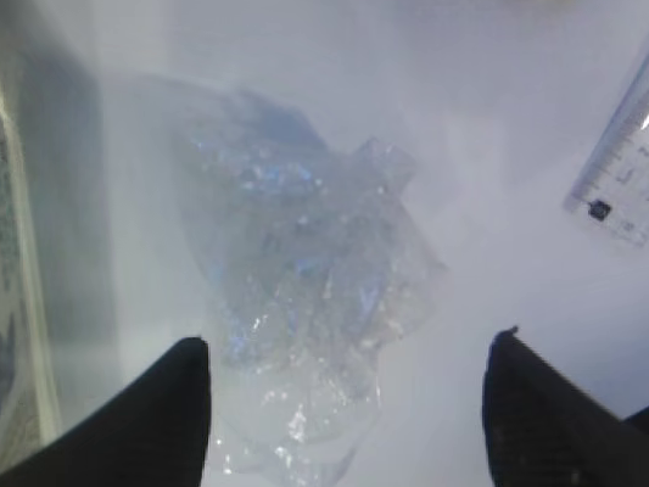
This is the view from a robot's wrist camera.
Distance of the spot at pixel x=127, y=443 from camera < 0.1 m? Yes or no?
yes
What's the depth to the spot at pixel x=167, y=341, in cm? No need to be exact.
Roughly 17 cm from the viewpoint.
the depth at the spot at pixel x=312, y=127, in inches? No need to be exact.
The depth is 6 in.
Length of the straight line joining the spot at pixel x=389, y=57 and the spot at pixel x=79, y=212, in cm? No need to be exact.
9 cm
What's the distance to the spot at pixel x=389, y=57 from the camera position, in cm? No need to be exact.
Looks like 15 cm.
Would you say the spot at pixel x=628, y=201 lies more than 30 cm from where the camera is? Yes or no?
no
